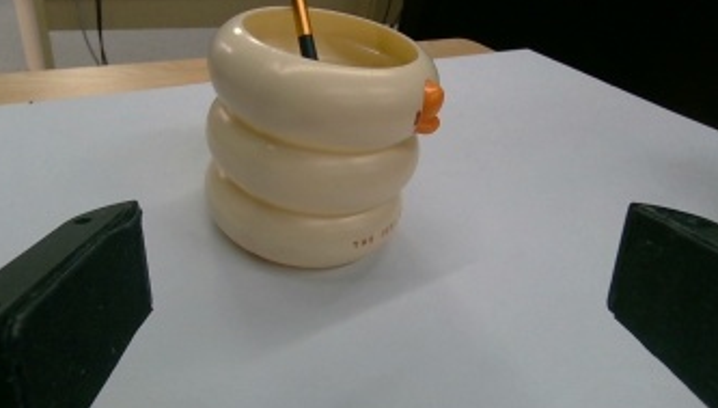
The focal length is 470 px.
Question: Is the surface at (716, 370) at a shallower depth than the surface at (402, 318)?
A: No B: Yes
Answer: B

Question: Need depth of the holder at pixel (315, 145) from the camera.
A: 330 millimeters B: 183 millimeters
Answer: B

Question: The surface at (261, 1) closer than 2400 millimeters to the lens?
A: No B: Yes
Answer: B

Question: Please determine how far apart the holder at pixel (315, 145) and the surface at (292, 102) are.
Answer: 20 millimeters

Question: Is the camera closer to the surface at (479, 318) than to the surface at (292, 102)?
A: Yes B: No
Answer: B

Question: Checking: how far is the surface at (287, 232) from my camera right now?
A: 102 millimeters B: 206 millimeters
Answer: B

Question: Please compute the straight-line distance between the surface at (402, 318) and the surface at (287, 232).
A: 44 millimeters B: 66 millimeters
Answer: B

